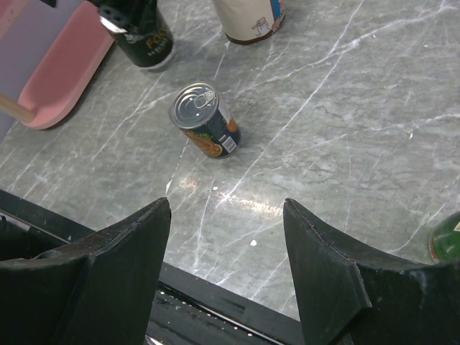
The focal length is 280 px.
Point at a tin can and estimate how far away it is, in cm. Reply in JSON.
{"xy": [198, 113], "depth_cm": 37.8}
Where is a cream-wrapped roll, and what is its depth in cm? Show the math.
Location: (249, 21)
Edge pixels: (221, 21), (280, 21)
Apparent size = 280 - 221 = 59 px
True size ~ 10.9 cm
Depth = focal length * true size / apparent size = 280 * 10.9 / 59 = 51.7 cm
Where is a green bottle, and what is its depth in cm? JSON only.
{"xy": [444, 237], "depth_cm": 28.2}
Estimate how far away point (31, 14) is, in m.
0.679
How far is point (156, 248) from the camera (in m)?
0.123
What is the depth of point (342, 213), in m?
0.379
